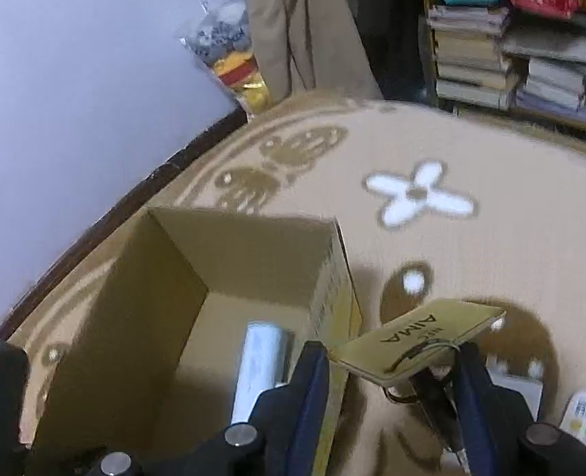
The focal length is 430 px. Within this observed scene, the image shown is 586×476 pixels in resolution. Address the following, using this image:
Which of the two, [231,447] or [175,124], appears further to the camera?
[175,124]

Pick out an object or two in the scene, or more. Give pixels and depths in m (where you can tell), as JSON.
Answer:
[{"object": "cluttered bookshelf", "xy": [564, 50], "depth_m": 0.774}, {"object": "white box", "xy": [519, 388]}, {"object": "yellow AIMA key tag", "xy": [419, 339], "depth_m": 0.122}]

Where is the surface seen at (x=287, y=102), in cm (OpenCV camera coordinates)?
(-1.4, -20.2, 62.2)

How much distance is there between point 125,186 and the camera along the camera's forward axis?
4.062 ft

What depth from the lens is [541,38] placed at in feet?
2.666

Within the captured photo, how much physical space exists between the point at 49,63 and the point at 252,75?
58.4 centimetres

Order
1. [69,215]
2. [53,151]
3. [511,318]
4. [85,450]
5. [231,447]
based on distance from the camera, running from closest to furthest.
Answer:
1. [231,447]
2. [85,450]
3. [511,318]
4. [53,151]
5. [69,215]

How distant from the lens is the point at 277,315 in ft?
1.090

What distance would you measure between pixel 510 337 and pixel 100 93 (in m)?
1.162

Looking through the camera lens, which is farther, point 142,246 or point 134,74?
point 134,74

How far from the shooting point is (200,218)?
277 millimetres

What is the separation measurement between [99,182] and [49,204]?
0.557 ft

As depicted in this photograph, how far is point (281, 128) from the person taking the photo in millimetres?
562

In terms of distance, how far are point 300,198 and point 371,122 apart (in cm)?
15.0

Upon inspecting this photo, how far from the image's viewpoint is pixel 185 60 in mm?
1182

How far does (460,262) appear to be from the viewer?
31.6 cm

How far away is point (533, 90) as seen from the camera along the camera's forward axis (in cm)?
89.6

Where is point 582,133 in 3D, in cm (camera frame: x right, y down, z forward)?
(72.3, -27.7, 88.1)
